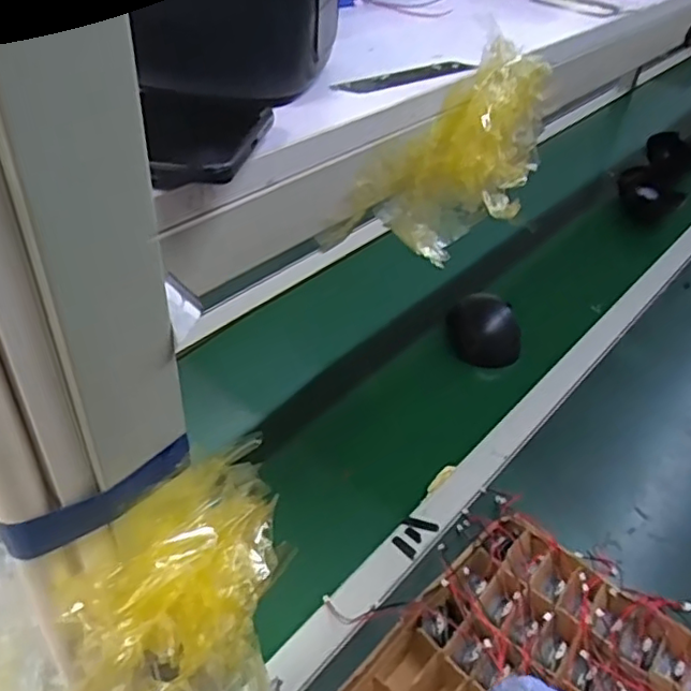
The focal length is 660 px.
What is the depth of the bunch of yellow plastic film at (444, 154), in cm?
39.4
